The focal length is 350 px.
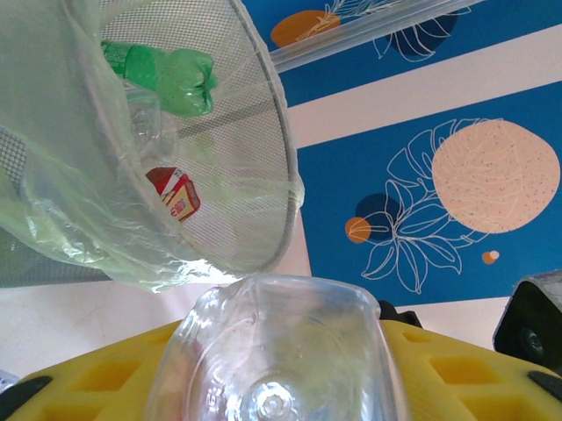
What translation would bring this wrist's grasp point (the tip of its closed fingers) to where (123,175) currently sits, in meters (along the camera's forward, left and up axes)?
(0.058, 0.071, 0.050)

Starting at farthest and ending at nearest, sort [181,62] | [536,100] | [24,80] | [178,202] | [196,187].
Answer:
[536,100] → [196,187] → [178,202] → [181,62] → [24,80]

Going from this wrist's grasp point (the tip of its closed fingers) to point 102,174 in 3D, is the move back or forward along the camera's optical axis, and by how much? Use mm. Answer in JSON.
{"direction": "forward", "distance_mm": 56}

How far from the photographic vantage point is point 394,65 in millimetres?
792

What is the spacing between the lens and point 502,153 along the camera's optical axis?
2.357 feet

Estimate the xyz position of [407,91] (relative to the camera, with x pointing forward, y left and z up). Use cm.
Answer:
(78.4, -28.6, 27.0)

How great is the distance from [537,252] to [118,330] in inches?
30.75

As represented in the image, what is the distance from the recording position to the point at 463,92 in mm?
743

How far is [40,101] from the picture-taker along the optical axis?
137 mm

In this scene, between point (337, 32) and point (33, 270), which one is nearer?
point (33, 270)

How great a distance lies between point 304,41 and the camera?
2.740 ft

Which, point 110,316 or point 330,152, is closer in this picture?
point 110,316

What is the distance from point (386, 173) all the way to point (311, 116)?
0.772 feet

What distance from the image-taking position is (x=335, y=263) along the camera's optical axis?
2.752ft

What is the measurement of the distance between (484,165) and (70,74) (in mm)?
787

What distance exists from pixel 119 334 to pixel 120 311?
0.030 m

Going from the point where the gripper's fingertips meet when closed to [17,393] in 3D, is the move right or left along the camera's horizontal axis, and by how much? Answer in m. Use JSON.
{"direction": "left", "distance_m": 0.047}

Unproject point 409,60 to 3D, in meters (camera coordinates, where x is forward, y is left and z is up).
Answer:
(0.780, -0.292, 0.342)

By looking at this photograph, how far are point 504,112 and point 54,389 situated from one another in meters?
0.863

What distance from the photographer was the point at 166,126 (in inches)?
16.01

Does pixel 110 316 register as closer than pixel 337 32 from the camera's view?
Yes

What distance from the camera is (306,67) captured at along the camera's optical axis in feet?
2.852

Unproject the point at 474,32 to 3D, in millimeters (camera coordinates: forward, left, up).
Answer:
(732, -414, 380)

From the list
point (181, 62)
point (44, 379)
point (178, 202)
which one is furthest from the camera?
point (178, 202)

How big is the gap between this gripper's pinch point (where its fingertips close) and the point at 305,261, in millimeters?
780

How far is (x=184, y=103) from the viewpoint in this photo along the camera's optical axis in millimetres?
316

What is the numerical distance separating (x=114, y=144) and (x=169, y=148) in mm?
277
